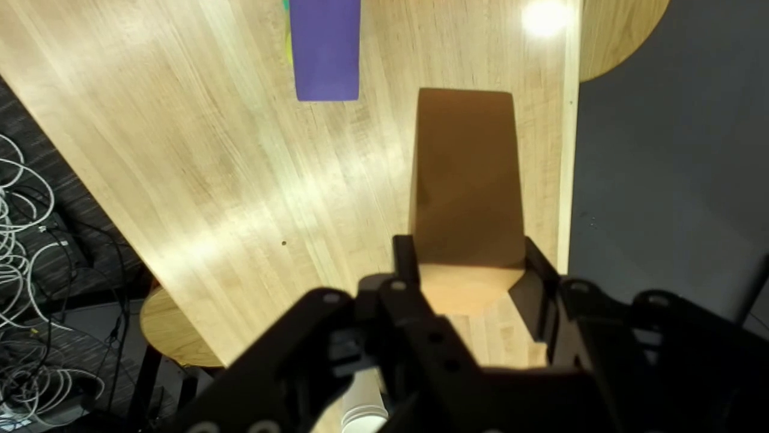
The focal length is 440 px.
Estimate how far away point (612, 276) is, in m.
2.166
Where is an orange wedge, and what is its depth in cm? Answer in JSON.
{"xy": [468, 180], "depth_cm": 16.3}
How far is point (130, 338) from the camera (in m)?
1.711
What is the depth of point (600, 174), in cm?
177.9
